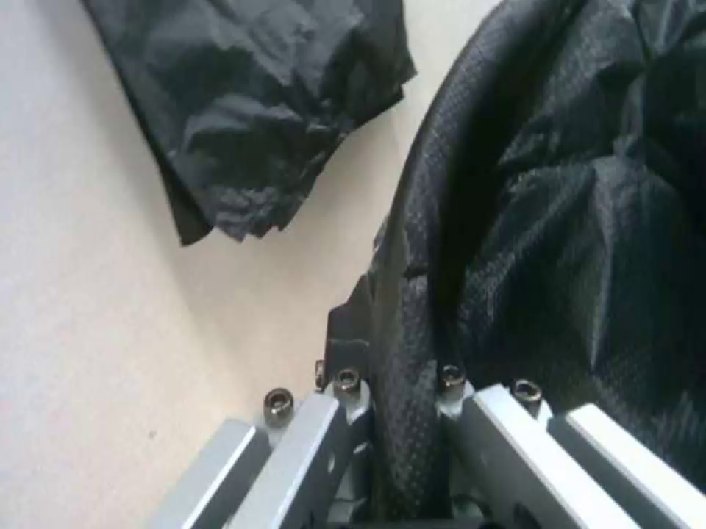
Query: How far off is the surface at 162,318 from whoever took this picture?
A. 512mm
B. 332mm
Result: B. 332mm
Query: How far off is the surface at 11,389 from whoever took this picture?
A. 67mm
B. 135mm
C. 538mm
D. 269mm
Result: D. 269mm
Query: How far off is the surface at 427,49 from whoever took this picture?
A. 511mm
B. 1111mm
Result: A. 511mm
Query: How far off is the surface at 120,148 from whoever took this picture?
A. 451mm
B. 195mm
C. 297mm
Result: C. 297mm
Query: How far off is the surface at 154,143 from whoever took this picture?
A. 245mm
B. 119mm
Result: A. 245mm
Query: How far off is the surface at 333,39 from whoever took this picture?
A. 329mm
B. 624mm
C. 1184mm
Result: A. 329mm
